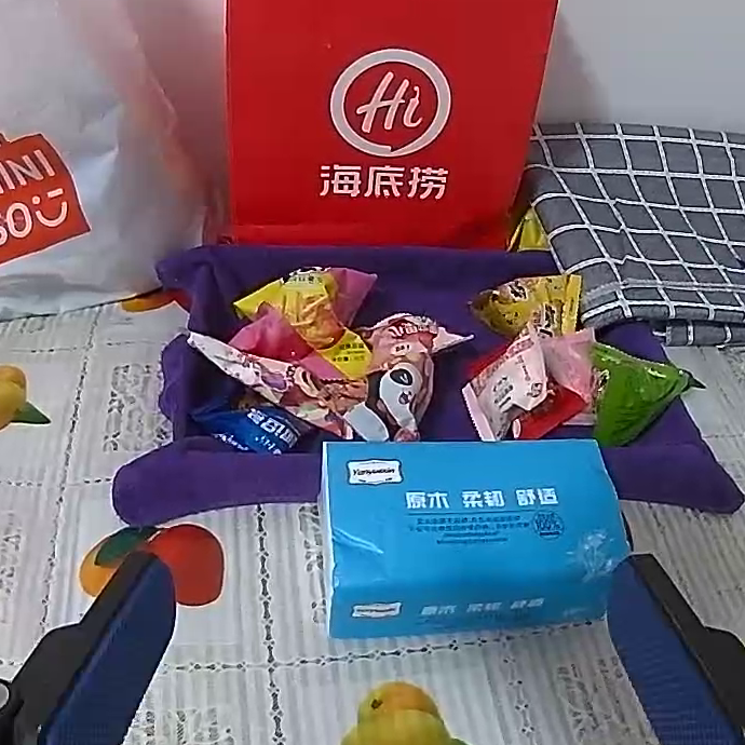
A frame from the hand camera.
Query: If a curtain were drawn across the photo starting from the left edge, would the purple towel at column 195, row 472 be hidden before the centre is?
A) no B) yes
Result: B
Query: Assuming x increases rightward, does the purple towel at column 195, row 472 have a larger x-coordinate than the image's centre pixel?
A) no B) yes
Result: A
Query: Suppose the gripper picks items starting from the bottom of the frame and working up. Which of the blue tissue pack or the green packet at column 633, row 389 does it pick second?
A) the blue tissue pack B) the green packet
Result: B
